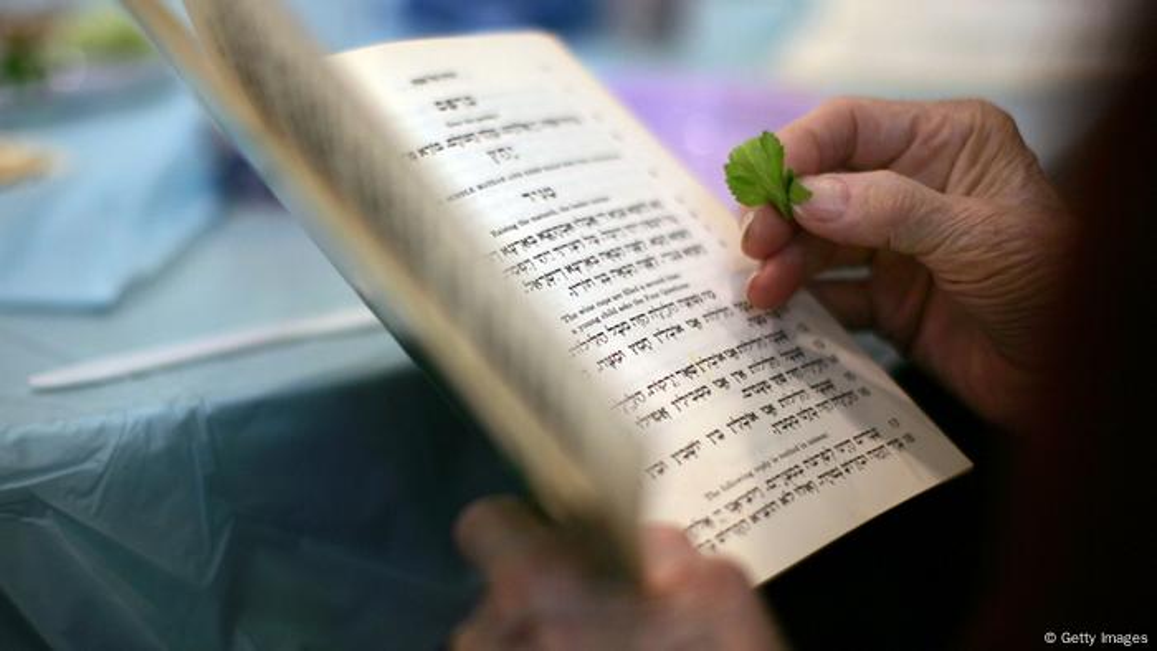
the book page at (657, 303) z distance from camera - 40.2 cm
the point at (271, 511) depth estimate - 42.9 cm
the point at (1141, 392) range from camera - 29.9 cm
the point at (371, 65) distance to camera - 40.9 cm
